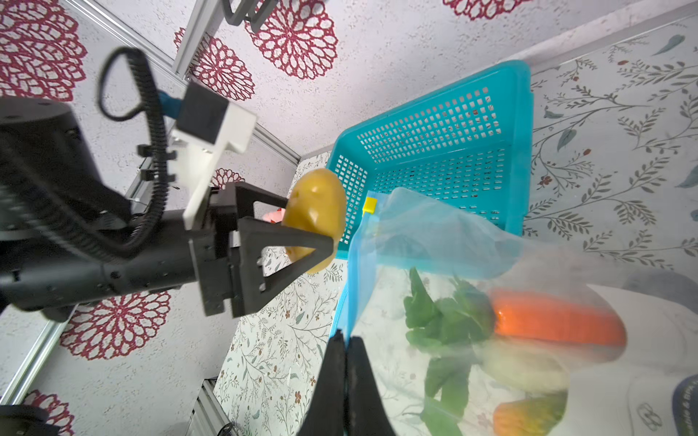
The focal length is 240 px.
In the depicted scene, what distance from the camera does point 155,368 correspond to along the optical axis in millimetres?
652

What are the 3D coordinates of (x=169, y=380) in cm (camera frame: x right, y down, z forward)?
(-49.1, 43.7, 67.3)

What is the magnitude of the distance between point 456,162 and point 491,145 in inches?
2.23

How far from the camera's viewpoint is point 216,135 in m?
0.164

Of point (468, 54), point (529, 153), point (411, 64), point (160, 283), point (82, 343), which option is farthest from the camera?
point (82, 343)

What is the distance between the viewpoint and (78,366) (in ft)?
1.840

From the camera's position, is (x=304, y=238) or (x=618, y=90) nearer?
(x=304, y=238)

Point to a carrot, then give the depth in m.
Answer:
[555,321], 0.204 m

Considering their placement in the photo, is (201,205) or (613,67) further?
(613,67)

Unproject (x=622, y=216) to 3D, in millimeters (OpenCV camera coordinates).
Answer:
(290, 4, 256)

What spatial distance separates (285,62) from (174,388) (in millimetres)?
872

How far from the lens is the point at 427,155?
0.471 m

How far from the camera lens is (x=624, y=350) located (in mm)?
186

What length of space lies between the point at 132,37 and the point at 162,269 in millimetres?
769

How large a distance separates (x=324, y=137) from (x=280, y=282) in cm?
66.5

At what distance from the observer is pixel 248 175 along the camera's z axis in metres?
0.846

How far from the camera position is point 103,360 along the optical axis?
588mm

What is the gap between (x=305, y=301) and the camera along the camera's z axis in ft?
1.813
